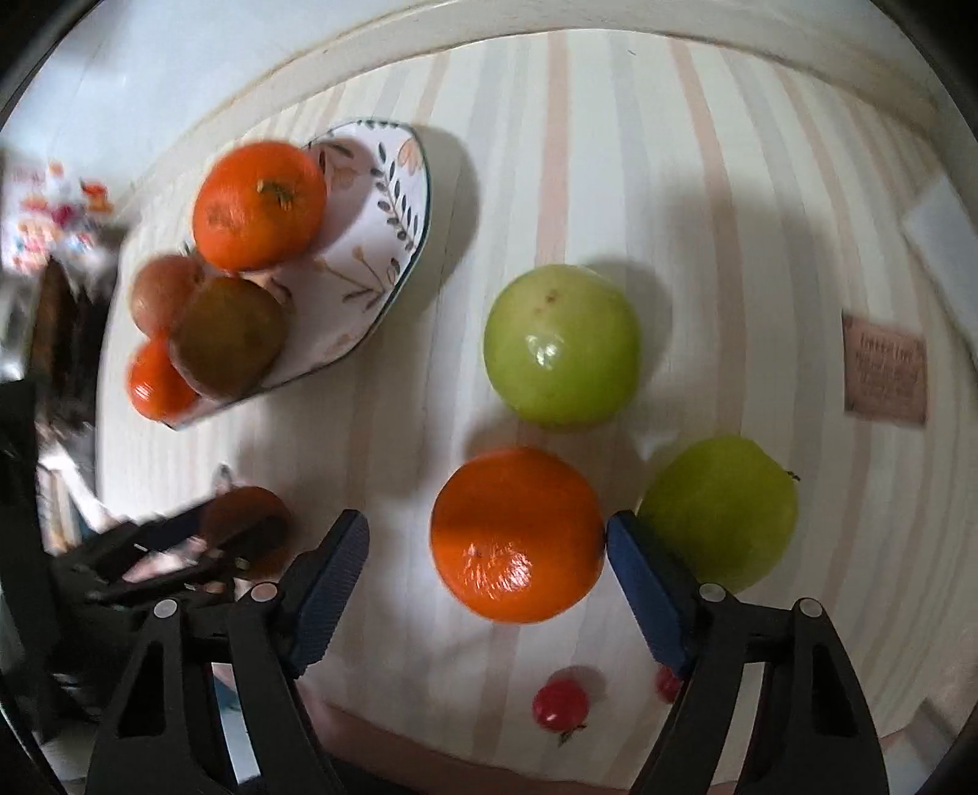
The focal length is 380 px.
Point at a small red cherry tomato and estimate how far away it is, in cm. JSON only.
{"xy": [562, 705], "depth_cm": 13.0}
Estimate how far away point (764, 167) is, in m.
0.122
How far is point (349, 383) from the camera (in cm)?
18.5
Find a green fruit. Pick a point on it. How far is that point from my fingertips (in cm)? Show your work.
Where the fingertips would meet: at (489, 519), depth ≈ 12.9 cm
Green fruit: at (562, 346), depth ≈ 9.8 cm
Ahead = object depth - fingertip depth = 9.8 - 12.9 = -3.1 cm
Right of the fingertips ≈ 1.9 cm
Down from the fingertips ≈ -5.5 cm
Total distance = sqrt(ahead^2 + right^2 + down^2) = sqrt((-3.1)^2 + 1.9^2 + (-5.5)^2) = 6.6 cm
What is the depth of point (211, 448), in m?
0.225
